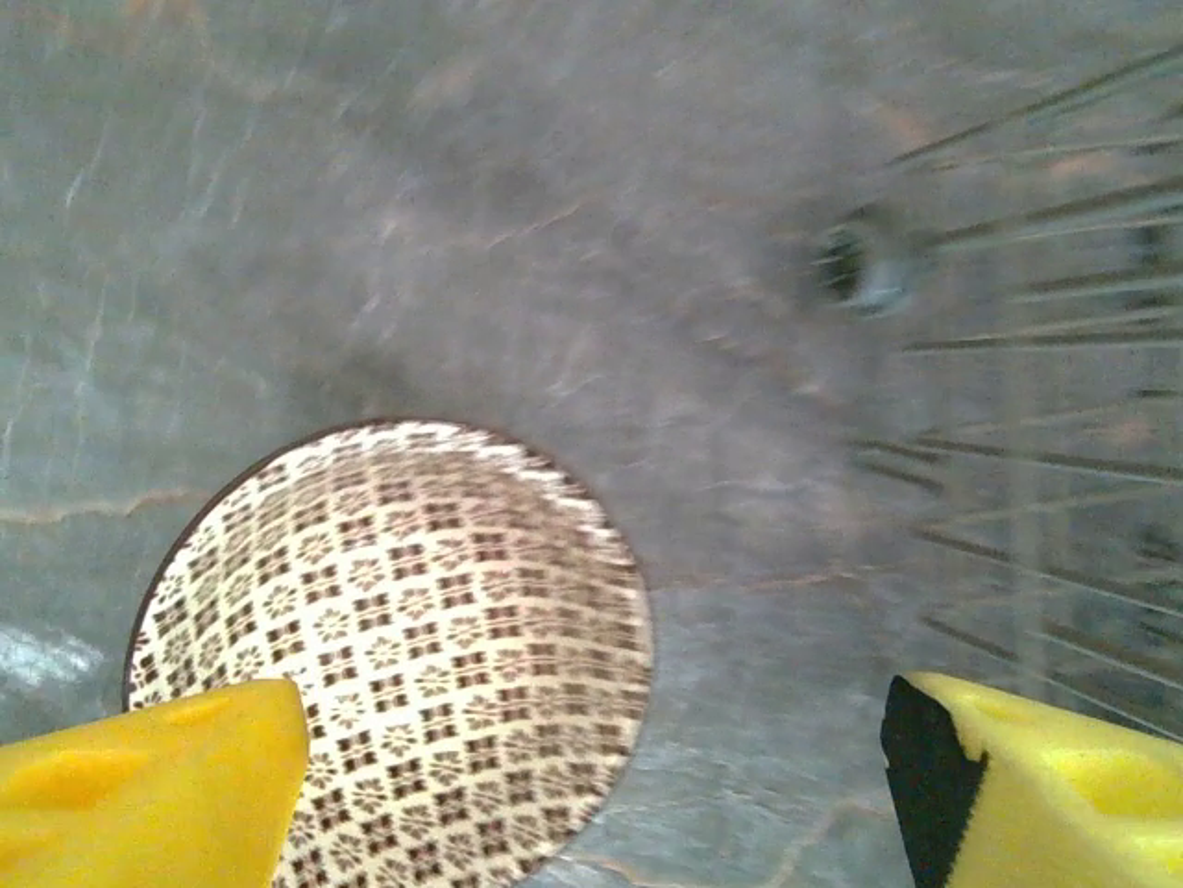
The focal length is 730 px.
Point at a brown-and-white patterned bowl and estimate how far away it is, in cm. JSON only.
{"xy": [446, 592], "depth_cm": 20.4}
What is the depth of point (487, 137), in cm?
21.9
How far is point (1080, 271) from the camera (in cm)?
29.4
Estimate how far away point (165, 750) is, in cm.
7.2
